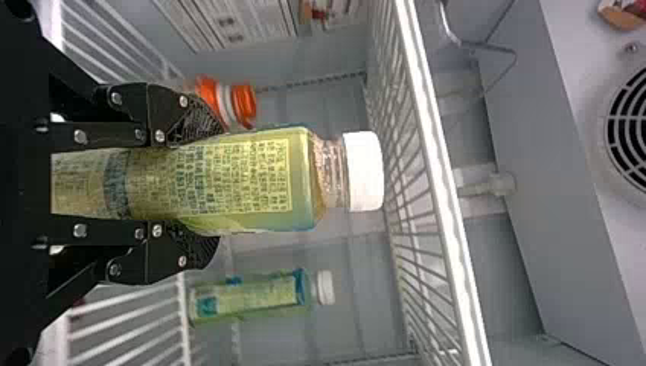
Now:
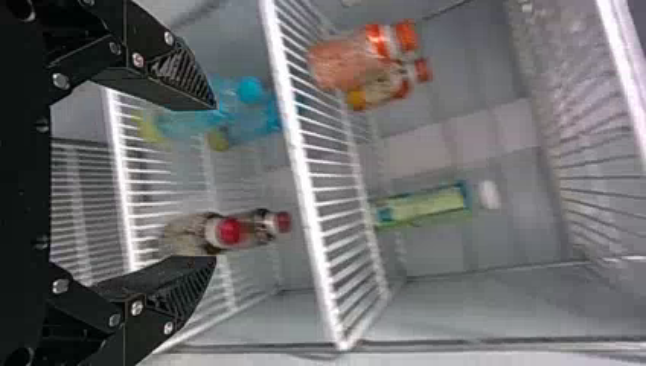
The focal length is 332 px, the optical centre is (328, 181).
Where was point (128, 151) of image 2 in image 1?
out of view
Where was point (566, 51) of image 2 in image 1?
[402, 149]
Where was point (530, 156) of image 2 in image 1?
[376, 240]
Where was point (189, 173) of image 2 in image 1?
out of view
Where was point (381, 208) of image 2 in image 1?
[203, 296]
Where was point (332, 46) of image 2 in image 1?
hidden
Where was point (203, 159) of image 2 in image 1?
out of view
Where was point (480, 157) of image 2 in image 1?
[329, 238]
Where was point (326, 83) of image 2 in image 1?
hidden
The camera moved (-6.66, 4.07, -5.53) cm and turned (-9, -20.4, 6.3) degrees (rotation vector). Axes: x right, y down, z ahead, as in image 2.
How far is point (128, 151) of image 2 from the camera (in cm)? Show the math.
In image 1: out of view, so can't triangulate
Estimated depth ≈ 50.4 cm
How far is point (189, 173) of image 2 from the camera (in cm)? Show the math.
In image 1: out of view, so can't triangulate
Estimated depth ≈ 59.1 cm
